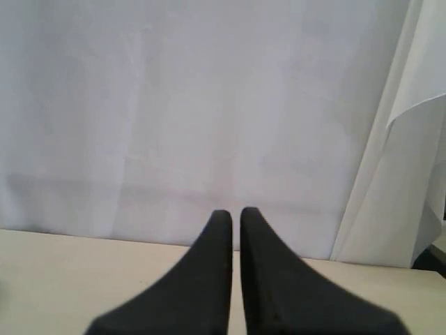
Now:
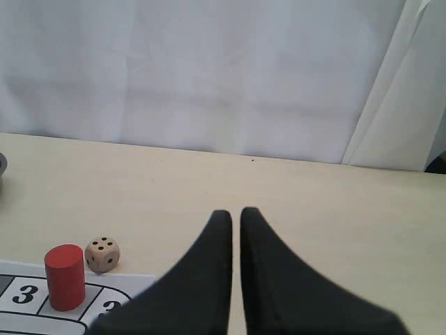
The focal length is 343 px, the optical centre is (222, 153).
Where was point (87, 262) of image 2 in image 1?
out of view
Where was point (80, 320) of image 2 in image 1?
out of view
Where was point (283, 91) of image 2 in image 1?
[269, 189]
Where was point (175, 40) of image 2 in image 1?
[170, 144]
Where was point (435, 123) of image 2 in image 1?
[416, 222]
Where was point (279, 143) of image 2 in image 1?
hidden
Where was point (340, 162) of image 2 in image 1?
[328, 258]
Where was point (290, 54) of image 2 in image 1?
[275, 157]
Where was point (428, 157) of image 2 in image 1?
[413, 254]
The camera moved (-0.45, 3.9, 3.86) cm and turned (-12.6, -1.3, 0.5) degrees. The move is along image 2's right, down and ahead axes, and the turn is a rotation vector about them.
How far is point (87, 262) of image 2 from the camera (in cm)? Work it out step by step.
In image 1: out of view, so can't triangulate
Estimated depth ≈ 39.6 cm
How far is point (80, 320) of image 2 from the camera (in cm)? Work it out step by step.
In image 1: out of view, so can't triangulate
Estimated depth ≈ 33.6 cm
